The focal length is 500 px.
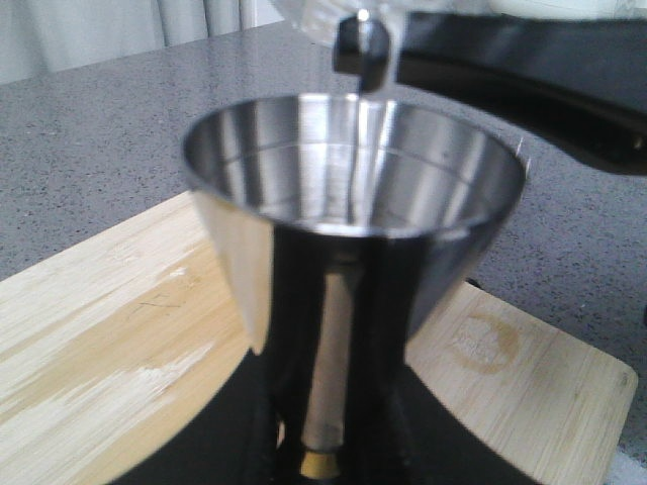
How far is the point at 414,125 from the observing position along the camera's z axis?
0.108 m

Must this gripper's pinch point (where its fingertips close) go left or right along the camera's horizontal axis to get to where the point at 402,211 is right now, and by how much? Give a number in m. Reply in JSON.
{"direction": "right", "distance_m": 0.018}

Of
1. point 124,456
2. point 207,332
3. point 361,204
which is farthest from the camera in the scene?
point 207,332

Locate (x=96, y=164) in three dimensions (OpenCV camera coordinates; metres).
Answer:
(-0.180, -0.046, 0.397)

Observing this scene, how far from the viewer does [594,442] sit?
8.23 inches

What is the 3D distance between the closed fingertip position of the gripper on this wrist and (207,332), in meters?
0.141

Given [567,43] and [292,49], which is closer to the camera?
[567,43]

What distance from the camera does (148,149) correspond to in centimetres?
42.1

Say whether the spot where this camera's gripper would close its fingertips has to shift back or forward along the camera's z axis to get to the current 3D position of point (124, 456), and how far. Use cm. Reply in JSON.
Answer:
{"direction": "forward", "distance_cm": 7.7}

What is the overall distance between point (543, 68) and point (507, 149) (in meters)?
0.017

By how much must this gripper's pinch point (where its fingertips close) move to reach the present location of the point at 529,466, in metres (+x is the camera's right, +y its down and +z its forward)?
(0.081, 0.064, 0.083)

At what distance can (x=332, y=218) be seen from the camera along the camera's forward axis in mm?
116

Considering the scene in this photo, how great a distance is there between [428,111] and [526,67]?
27mm

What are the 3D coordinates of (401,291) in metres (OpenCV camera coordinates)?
(0.010, 0.009, 0.062)

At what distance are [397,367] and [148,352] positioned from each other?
186 mm

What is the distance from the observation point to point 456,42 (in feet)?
0.269

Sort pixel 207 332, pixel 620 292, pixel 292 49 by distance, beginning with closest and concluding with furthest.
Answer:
pixel 207 332 → pixel 620 292 → pixel 292 49

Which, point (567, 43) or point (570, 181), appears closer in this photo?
point (567, 43)

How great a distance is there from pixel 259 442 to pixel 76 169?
14.77 inches

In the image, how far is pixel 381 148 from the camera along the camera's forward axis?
0.368 ft

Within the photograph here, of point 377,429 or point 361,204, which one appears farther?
point 361,204

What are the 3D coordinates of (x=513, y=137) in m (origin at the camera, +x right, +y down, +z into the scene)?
(0.180, -0.080, 0.478)

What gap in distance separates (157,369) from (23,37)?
1.491 feet

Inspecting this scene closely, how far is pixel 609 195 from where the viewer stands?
40.5 centimetres

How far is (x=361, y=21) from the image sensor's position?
8.6 centimetres

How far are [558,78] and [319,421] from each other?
0.066 meters

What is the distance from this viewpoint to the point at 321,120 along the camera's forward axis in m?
0.109
